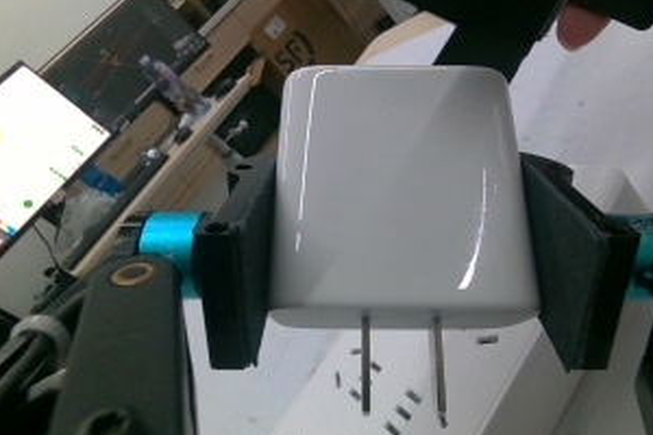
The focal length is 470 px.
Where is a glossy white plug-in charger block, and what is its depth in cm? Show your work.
Location: (401, 249)
Opposite edges: (277, 197), (523, 197)
Span in the image = 523 - 277 = 246 px
Real span ≈ 4.2 cm
Depth = focal length · real span / span in the image = 470 · 4.2 / 246 = 8.0 cm
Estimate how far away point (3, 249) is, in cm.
143.5
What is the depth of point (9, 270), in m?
2.614
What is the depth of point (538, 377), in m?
0.145
